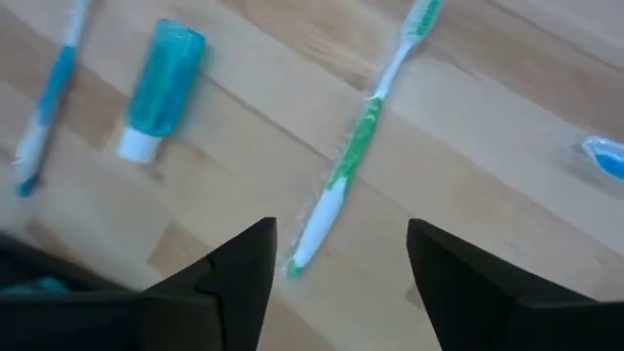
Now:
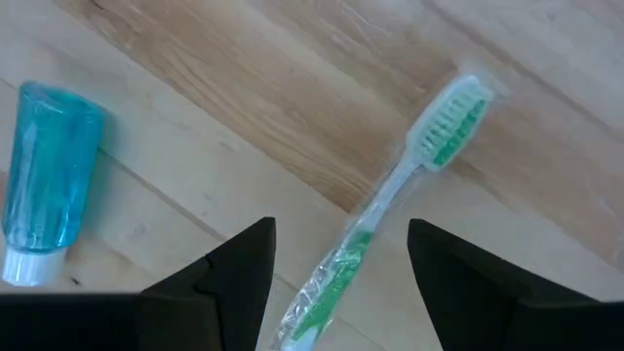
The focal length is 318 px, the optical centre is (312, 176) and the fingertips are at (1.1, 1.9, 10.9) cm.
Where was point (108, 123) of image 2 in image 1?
[209, 53]
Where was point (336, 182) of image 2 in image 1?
[354, 72]
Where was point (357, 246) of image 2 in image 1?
[371, 109]
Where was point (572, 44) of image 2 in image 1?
out of view
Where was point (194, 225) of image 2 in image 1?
[257, 118]
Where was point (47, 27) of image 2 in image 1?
out of view
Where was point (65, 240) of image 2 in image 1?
[164, 130]
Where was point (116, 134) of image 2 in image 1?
[212, 59]
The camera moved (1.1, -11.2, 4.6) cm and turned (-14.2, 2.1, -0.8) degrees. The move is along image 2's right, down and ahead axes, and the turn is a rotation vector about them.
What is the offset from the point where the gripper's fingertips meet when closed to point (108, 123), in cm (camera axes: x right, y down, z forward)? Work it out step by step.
Same point in image 1: (209, 53)
Lens distortion: small
Without the rotation = (209, 53) rotated by (14.2, -2.1, 0.8) degrees = (182, -54)
Parallax in y = -54 - 123 = -177 px
Pixels from centre = -54 - 176 = -230 px
Depth = (focal length * move down - pixels from centre * move ahead) / parallax = (318 * (-11.2) - (-230) * 4.6) / (-177) = (-3561.6 - (-1058)) / (-177) = -2503.6 / (-177) = 14.1 cm
Right of the camera = (x - centre x) * depth / focal length = (108 - 312) * 14.1 / 318 = -9.0 cm
Down from the camera = (y - centre y) * depth / focal length = (123 - 176) * 14.1 / 318 = -2.3 cm
Offset = (right, down, depth) - fingertips = (-9.0, -2.3, 14.1) - (1.1, 1.9, 10.9) = (-10.1, -4.2, 3.2) cm
Between the fingers? no
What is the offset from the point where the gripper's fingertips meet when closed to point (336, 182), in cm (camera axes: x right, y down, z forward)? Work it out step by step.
Same point in image 1: (354, 72)
Lens distortion: small
Without the rotation = (354, 72) rotated by (14.2, -2.1, 0.8) degrees = (349, -24)
Parallax in y = -24 - 182 = -206 px
Pixels from centre = -24 - 176 = -200 px
Depth = (focal length * move down - pixels from centre * move ahead) / parallax = (318 * (-11.2) - (-200) * 4.6) / (-206) = (-3561.6 - (-920)) / (-206) = -2641.6 / (-206) = 12.8 cm
Right of the camera = (x - centre x) * depth / focal length = (336 - 312) * 12.8 / 318 = 1.0 cm
Down from the camera = (y - centre y) * depth / focal length = (182 - 176) * 12.8 / 318 = 0.2 cm
Offset = (right, down, depth) - fingertips = (1.0, 0.2, 12.8) - (1.1, 1.9, 10.9) = (-0.1, -1.7, 1.9) cm
Between the fingers? no
